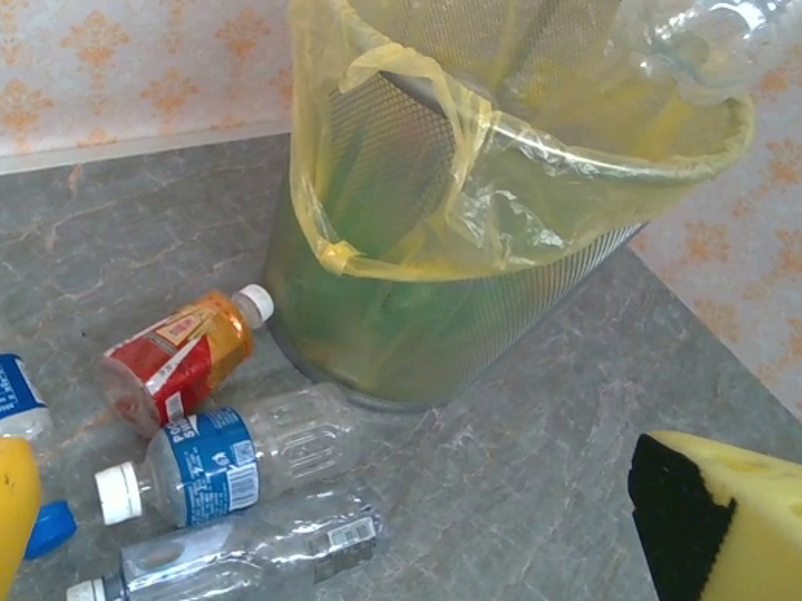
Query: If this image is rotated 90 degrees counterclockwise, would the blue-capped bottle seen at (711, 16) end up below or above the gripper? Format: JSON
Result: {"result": "above"}
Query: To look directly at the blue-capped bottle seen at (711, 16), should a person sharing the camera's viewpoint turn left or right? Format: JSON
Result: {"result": "right"}
